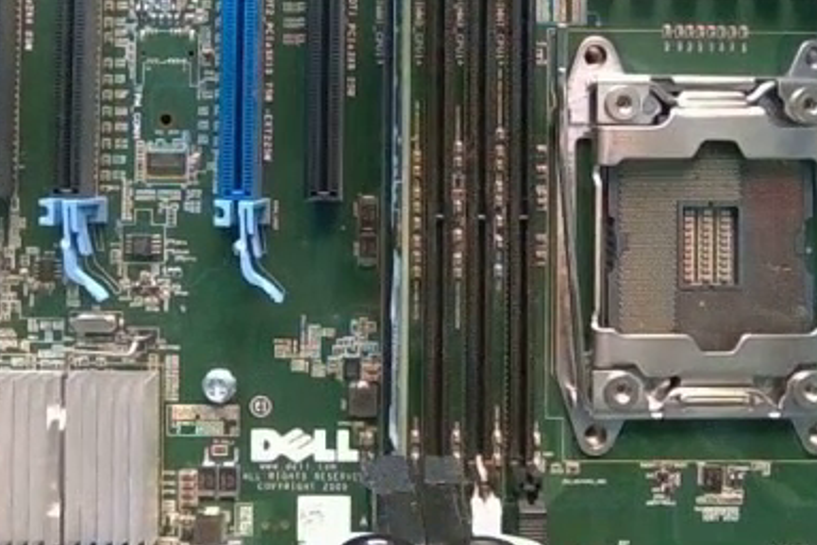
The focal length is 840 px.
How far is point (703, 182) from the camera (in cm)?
20.7
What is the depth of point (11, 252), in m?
0.208
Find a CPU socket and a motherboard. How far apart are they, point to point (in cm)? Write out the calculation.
CPU socket: pixel (709, 192), depth ≈ 20.7 cm
Motherboard: pixel (496, 69), depth ≈ 20.8 cm
Difference in the image plane ≈ 6.1 cm
Depth difference = 20.8 - 20.7 = 0.1 cm
Total distance = √(difference in the image plane² + depth difference²) = √(6.1² + 0.1²) = 6.1 cm
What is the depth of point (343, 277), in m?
0.209
